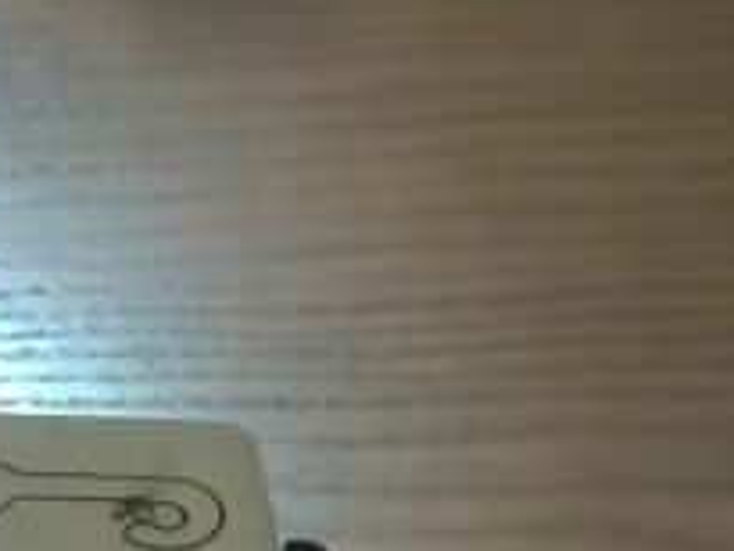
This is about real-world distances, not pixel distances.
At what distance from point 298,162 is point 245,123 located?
0.011m

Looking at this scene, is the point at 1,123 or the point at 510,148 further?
the point at 510,148

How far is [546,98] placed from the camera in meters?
0.204

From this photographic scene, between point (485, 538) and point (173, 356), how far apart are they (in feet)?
0.231

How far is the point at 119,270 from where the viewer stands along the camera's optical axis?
193 millimetres

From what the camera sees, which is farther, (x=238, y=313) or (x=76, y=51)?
(x=238, y=313)

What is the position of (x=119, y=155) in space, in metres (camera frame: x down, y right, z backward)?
(-0.020, -0.040, -0.186)

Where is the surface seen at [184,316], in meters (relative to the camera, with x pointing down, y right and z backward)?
(0.007, -0.031, -0.199)

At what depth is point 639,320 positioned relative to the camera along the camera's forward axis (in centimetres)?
22.3

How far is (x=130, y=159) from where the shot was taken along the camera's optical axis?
187 millimetres

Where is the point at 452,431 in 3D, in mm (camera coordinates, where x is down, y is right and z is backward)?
(28, 14, -221)

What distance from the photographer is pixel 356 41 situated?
19.1cm

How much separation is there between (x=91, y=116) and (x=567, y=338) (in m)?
0.093

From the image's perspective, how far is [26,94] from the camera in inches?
7.04

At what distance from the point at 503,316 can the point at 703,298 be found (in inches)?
1.41

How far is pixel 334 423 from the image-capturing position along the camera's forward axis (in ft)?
0.704

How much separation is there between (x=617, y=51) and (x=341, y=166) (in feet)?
0.158

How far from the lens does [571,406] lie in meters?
0.226

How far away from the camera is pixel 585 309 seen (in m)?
0.220

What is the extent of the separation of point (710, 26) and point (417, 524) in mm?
100
